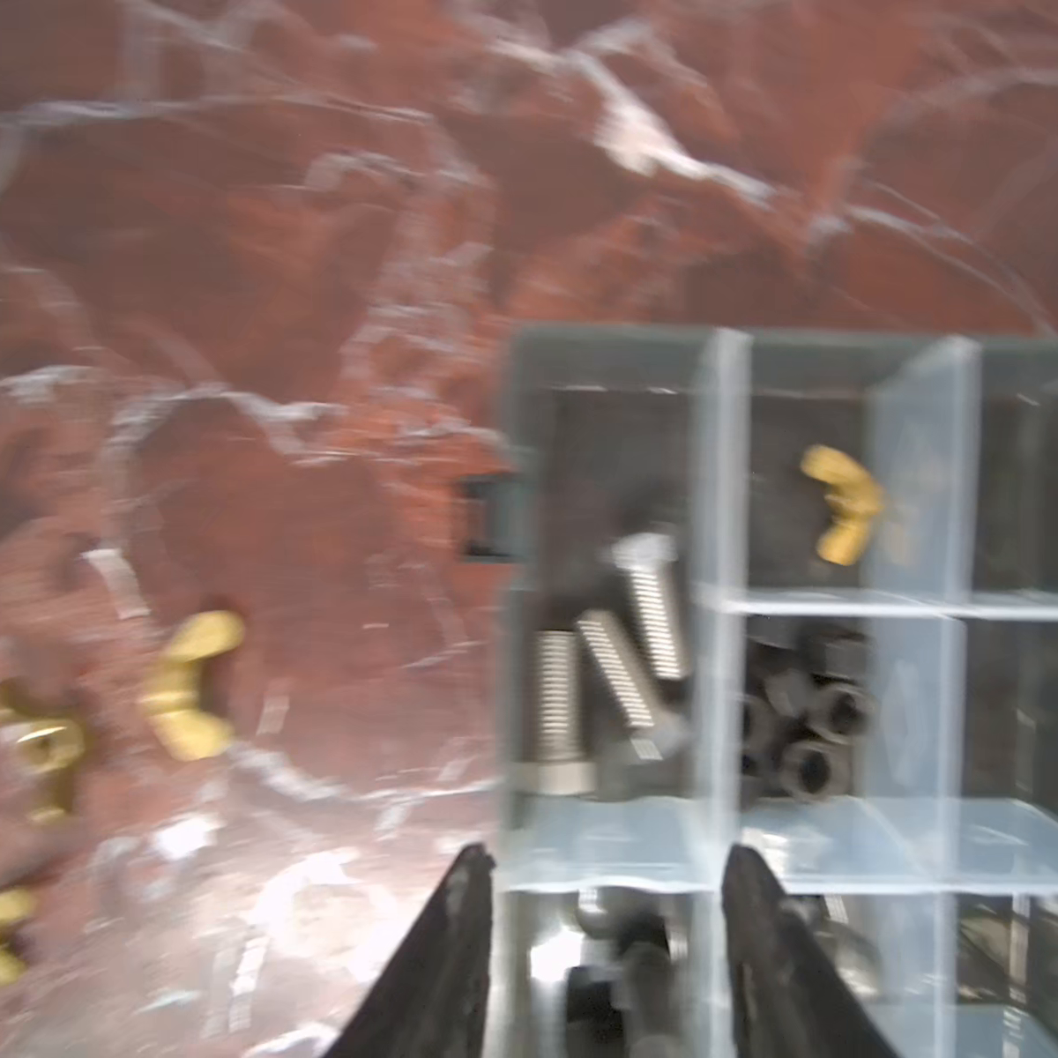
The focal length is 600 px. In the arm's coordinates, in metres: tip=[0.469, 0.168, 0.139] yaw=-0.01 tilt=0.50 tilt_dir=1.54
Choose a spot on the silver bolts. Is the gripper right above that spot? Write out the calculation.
Silver bolts: at (628, 679)
Going straight down, the gripper lands at: (605, 693)
Gap right in the picture ≈ 0.007 m
Gap up in the picture ≈ 0.007 m
Picture right, in the arm's axes = (cos(yaw), sin(yaw)) = (cos(-0.01), sin(-0.01)) = (1.000, -0.010)
Picture up, in the arm's axes = (-sin(yaw), cos(yaw)) = (0.010, 1.000)
Move = gap right * picture right + gap up * picture up = 0.007 * (1.000, -0.010) + 0.007 * (0.010, 1.000) = (0.007, 0.007) m
Goal = tip + move = (0.469, 0.168) + (0.007, 0.007) = (0.476, 0.175) m
Distance to move = sqrt(0.007^2 + 0.007^2) = 0.010 m
Lined up (within 0.02 m)? 0.010 < 0.02, so yes
